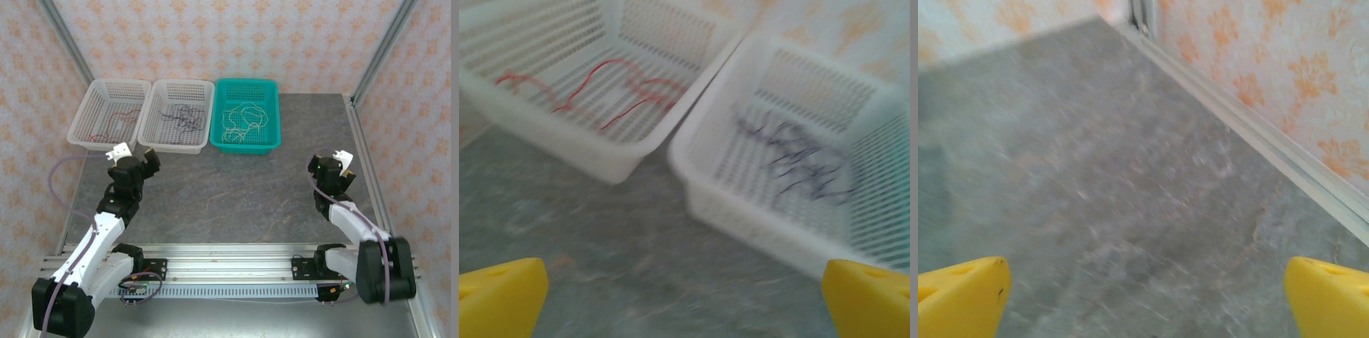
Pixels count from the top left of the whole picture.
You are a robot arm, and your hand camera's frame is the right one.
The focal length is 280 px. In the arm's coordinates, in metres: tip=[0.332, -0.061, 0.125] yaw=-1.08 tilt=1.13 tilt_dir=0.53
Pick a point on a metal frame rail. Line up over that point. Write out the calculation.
Metal frame rail: at (1249, 126)
Where the gripper would land: (1161, 326)
Gap right in the image ≈ 0.101 m
Gap up in the image ≈ 0.190 m
Image right, in the arm's axes = (cos(yaw), sin(yaw)) = (cos(-1.08), sin(-1.08)) = (0.471, -0.882)
Image up, in the arm's axes = (-sin(yaw), cos(yaw)) = (0.882, 0.471)
Move = gap right × image right + gap up × image up = 0.101 × (0.471, -0.882) + 0.190 × (0.882, 0.471) = (0.215, 0.000) m
Goal = tip + move = (0.332, -0.061) + (0.215, 0.000) = (0.547, -0.061) m
Distance to move = √(0.215² + 0.000²) = 0.215 m
Lined up before the move (within 0.02 m)? 0.215 ≥ 0.02, so no
